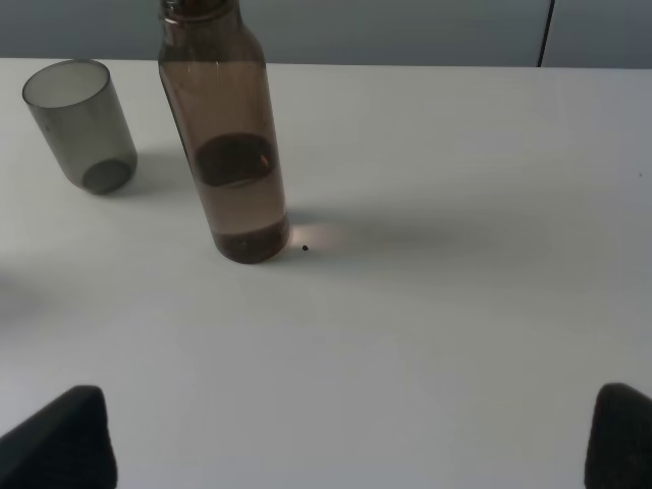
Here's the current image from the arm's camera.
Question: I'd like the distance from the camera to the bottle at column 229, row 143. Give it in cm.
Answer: 38.5 centimetres

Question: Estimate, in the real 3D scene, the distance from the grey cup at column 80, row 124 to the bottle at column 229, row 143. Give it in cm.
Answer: 17.1 centimetres

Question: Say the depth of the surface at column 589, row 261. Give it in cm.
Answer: 47.6 centimetres

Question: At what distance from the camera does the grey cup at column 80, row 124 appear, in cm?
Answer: 48.9 centimetres

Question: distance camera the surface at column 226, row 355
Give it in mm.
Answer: 429 millimetres

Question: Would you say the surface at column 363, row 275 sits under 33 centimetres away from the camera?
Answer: no

